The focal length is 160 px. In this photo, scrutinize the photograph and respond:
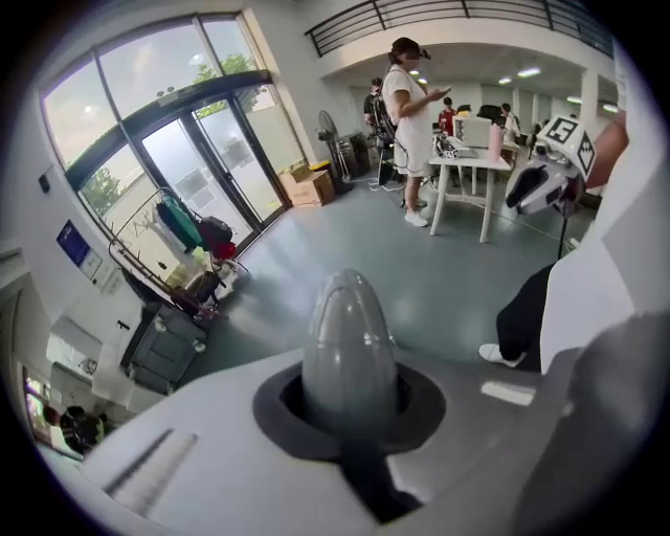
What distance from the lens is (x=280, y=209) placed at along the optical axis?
2933 millimetres

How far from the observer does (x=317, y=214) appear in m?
2.484

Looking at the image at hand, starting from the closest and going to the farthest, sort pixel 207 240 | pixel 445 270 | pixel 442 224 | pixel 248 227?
pixel 445 270 → pixel 442 224 → pixel 207 240 → pixel 248 227

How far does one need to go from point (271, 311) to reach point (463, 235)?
2.067 m

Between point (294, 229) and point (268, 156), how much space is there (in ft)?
4.992

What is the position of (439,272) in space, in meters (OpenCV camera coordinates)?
(0.835, 0.055, 1.174)

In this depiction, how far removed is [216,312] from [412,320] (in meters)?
2.305

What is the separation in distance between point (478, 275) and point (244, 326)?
2254mm

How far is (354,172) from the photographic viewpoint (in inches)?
118.67

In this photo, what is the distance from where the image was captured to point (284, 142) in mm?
2520

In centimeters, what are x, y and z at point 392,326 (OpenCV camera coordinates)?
(38.6, 42.8, 105.4)

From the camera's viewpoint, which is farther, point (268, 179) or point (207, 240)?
point (268, 179)

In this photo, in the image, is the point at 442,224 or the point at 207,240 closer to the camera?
the point at 442,224

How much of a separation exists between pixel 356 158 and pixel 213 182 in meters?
2.614

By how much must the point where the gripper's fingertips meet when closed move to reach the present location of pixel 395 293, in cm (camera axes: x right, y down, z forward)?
(44.9, 16.7, 109.6)

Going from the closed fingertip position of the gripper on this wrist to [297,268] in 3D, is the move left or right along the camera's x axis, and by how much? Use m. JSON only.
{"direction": "left", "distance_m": 0.467}

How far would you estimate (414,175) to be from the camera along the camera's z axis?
3.773 feet

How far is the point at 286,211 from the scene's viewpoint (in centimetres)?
301.5

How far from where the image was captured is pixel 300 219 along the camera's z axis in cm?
257.3

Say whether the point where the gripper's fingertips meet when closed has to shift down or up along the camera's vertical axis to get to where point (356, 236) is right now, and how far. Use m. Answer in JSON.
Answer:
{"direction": "up", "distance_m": 0.403}

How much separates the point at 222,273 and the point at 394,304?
218.2cm

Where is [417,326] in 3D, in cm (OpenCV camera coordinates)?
(55.0, 41.7, 99.1)

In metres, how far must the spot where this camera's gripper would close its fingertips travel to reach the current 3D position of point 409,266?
1.359

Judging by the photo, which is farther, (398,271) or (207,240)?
(207,240)

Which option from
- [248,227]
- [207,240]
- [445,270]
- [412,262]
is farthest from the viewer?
[248,227]

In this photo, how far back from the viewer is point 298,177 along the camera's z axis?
2.536 metres

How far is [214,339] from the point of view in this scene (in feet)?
4.945
